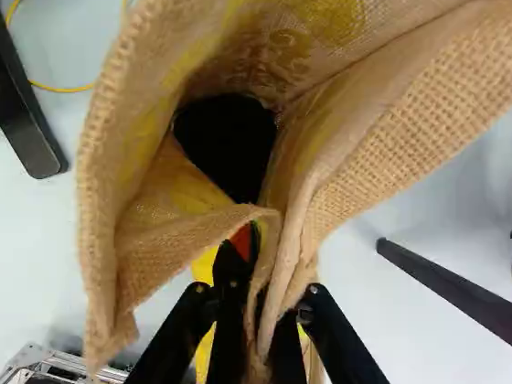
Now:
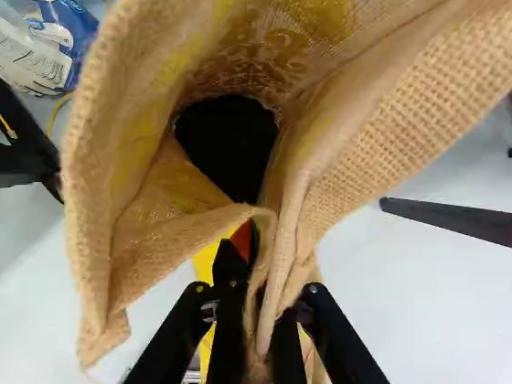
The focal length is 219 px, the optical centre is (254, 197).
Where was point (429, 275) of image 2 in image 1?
[393, 328]
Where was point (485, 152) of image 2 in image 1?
[492, 225]
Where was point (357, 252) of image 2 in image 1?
[335, 286]
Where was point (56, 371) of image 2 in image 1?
out of view
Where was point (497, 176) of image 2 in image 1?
[492, 252]
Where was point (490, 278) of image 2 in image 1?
[445, 346]
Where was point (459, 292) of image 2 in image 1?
[413, 351]
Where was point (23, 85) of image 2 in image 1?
out of view
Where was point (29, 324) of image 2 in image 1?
out of view
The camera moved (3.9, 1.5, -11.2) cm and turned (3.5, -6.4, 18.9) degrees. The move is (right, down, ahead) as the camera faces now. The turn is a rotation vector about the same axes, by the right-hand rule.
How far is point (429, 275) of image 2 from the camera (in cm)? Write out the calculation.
Match in image 1: (393, 328)
Lens distortion: small
With the camera's turn undone = (393, 328) rotated by (-3.5, 6.4, -18.9) degrees = (479, 296)
Shift in x = 479 - 429 = 50 px
Pixels from centre = 479 - 254 = 225 px
Depth = (focal length * move right - pixels from centre * move ahead) / shift = (219 * 3.9 - 225 * (-11.2)) / 50 = (854.1 - (-2520)) / 50 = 3374.1 / 50 = 67.5 cm
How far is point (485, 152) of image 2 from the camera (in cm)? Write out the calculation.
Match in image 1: (492, 225)
Lens distortion: too large to triangulate
Estimated depth: about 63.8 cm
